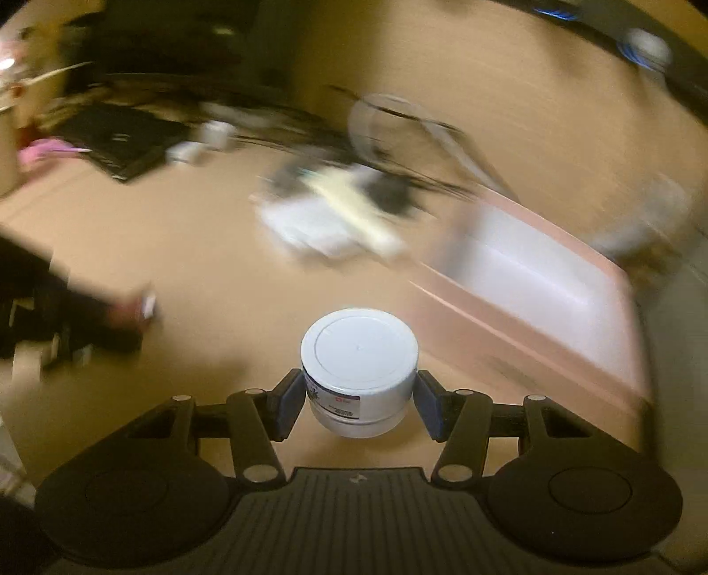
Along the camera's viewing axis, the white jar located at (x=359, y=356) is 11.6 cm out.
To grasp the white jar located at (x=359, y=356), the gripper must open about 3.8 cm.
